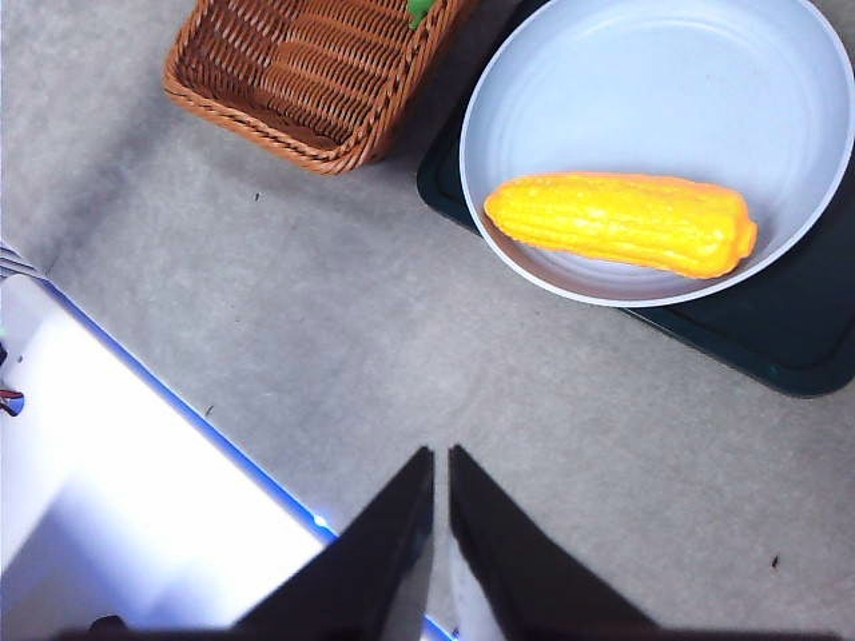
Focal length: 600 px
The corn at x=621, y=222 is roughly 1.7 inches across.
